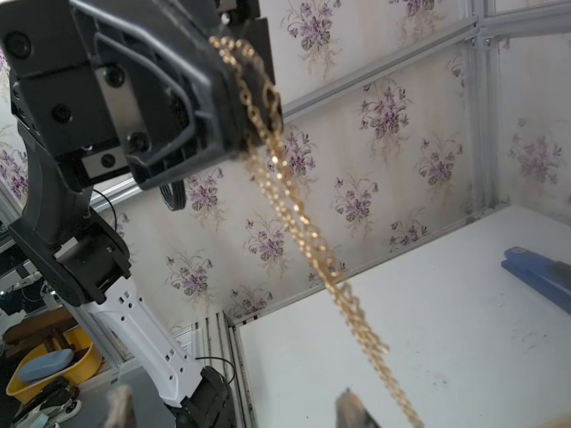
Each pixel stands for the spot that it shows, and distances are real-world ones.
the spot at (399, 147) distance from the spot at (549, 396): 500 mm
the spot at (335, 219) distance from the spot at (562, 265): 400 mm
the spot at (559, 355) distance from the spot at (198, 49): 668 mm
